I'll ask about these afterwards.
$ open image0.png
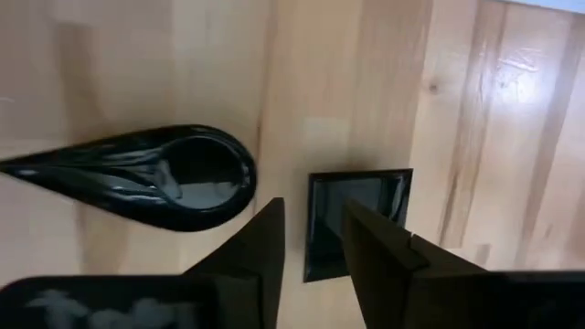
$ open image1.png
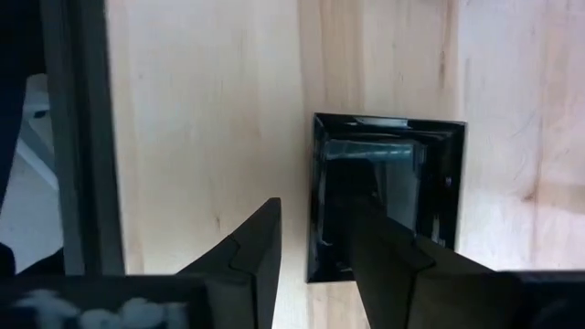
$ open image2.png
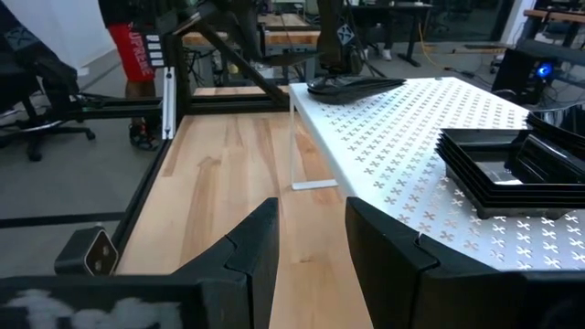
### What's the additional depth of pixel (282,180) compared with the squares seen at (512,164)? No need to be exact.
Pixel (282,180) is 0.26 metres farther back.

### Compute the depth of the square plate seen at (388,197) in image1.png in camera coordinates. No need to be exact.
Roughly 0.11 metres from the viewpoint.

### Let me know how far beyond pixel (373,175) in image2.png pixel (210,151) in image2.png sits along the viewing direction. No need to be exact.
Close to 0.32 metres.

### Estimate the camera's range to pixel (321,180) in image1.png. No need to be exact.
Maybe 0.11 metres.

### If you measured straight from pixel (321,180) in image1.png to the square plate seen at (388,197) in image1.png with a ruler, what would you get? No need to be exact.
Estimated: 0.03 metres.

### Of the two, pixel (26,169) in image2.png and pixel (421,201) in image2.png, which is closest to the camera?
That's pixel (421,201) in image2.png.

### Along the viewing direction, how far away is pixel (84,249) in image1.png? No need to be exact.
0.11 metres, roughly.

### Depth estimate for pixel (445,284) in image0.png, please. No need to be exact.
Close to 0.05 metres.

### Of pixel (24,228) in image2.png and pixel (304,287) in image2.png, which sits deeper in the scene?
It would be pixel (24,228) in image2.png.

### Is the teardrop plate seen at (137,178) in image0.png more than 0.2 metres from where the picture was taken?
no

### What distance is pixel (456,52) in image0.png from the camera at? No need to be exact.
The camera is 0.17 metres from pixel (456,52) in image0.png.

